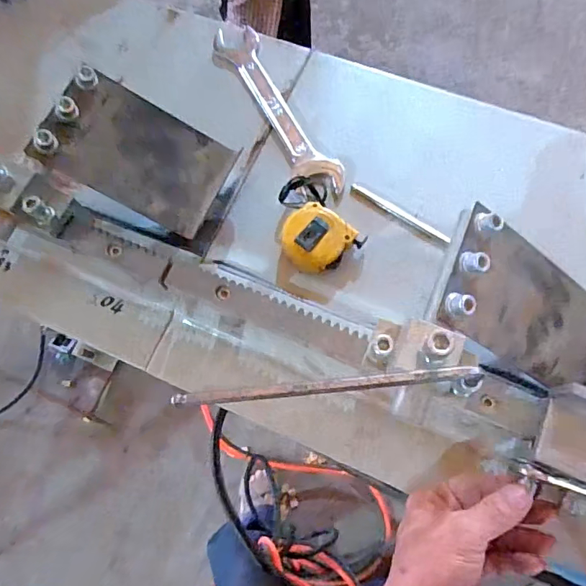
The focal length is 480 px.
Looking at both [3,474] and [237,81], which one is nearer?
[237,81]

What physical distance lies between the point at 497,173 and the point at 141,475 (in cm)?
113.1

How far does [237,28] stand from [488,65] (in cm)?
131.0

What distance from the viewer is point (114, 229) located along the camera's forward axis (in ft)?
1.58

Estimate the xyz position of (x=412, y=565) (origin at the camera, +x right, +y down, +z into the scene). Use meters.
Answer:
(0.080, 0.182, 0.320)

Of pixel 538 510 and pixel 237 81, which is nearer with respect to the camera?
pixel 538 510

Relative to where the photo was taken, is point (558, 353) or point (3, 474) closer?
point (558, 353)

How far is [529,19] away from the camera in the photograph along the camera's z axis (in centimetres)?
158.0

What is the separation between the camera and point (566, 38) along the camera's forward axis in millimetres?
1550

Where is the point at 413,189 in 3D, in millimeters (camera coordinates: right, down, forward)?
(123, -106, 491)

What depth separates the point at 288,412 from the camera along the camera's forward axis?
16.50 inches

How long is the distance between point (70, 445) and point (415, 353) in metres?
1.20

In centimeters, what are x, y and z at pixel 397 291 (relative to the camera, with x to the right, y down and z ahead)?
(9.9, -0.2, 45.5)

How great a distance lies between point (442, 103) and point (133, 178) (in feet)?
1.08

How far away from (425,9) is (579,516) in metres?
1.73

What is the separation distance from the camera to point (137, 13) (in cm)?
58.2

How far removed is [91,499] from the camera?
48.54 inches

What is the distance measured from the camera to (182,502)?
119.8 centimetres

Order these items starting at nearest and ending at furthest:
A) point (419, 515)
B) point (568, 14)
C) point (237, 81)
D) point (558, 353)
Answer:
point (419, 515) < point (558, 353) < point (237, 81) < point (568, 14)

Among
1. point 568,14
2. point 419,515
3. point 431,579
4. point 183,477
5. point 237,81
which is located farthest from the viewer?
point 568,14

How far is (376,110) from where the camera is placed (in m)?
0.52

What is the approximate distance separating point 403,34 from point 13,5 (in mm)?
1354

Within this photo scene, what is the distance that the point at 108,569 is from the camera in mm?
1183
